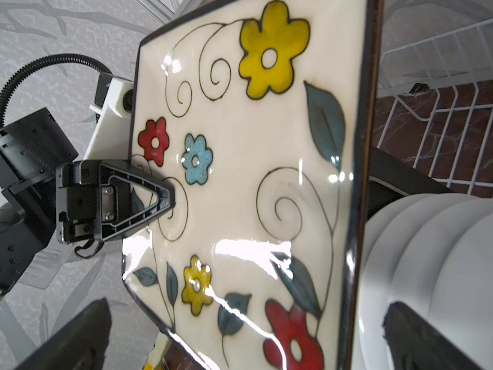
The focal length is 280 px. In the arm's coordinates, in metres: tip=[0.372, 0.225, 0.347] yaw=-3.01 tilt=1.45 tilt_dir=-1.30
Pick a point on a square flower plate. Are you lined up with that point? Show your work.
Square flower plate: at (257, 72)
Where the gripper would land, going straight down: (335, 353)
Gap right in the image ≈ 0.033 m (measured in the arm's xy plane; from this camera angle, the point appears left of the landing spot)
Gap up in the image ≈ 0.107 m
Image right, in the arm's axes = (cos(yaw), sin(yaw)) = (cos(-3.01), sin(-3.01)) = (-0.991, -0.131)
Image up, in the arm's axes = (-sin(yaw), cos(yaw)) = (0.131, -0.991)
Move = gap right * image right + gap up * image up = 0.033 * (-0.991, -0.131) + 0.107 * (0.131, -0.991) = (-0.019, -0.110) m
New position = tip + move = (0.372, 0.225) + (-0.019, -0.110) = (0.353, 0.115) m
Length of the move = sqrt((-0.019)^2 + (-0.110)^2) = 0.112 m
Lined up (within 0.02 m)? 0.112 >= 0.02, so no
